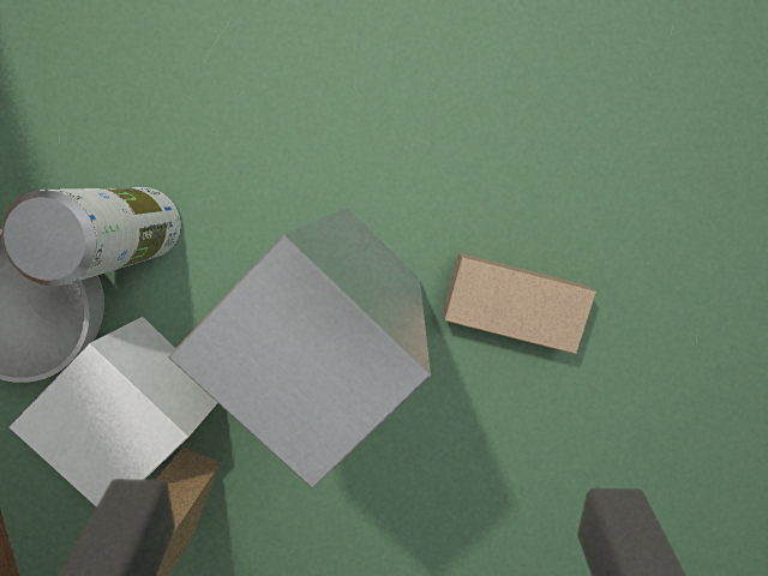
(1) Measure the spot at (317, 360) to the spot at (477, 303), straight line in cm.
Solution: 22.1
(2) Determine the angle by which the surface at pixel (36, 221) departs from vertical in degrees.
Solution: 90
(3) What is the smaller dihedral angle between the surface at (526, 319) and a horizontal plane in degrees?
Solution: 0
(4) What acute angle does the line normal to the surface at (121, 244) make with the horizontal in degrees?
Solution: 0
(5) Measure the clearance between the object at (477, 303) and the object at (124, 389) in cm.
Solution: 18.5
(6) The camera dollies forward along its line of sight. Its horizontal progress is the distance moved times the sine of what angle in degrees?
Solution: 10
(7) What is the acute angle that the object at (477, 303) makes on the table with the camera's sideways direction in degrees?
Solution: 14
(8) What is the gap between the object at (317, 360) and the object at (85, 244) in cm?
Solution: 8.4
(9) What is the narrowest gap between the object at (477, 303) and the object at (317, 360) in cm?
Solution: 2.3
